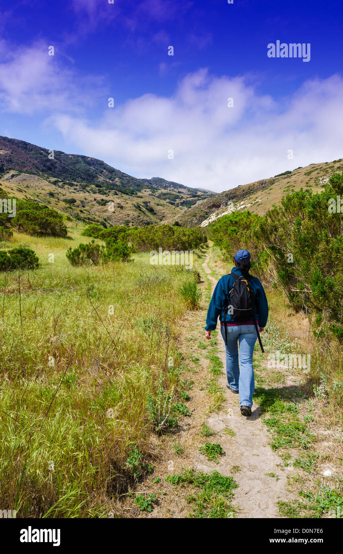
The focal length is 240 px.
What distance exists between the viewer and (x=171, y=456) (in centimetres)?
258

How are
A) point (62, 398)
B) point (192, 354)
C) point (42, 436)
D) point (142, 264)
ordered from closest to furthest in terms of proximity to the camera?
point (42, 436)
point (62, 398)
point (192, 354)
point (142, 264)

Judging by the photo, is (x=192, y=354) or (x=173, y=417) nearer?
(x=173, y=417)

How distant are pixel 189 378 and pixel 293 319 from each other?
11.0 ft

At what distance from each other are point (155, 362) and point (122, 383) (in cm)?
88

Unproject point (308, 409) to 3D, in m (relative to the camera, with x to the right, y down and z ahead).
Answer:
(1.78, 1.73, 3.19)

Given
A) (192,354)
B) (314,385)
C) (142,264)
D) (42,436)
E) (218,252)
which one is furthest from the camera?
(218,252)

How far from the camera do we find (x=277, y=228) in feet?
23.2

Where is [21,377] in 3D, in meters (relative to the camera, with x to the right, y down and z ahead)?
(-1.95, 1.31, 3.18)

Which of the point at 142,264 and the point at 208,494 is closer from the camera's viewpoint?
the point at 208,494

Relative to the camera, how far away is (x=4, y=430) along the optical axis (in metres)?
2.22

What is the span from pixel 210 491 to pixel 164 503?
1.33ft

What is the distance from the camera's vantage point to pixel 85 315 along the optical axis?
17.6 ft

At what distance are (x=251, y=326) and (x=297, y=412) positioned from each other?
1.23m

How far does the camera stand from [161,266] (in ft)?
40.6

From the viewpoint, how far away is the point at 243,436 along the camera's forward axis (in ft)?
9.42

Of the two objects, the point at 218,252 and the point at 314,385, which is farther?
the point at 218,252

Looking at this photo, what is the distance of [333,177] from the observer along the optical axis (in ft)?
17.1

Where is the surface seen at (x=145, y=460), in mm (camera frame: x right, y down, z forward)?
(-262, 1856, 2475)

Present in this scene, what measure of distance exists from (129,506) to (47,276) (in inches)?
313

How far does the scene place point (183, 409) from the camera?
3.29 metres

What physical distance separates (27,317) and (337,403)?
212 inches

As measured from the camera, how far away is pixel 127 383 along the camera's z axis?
10.6 ft
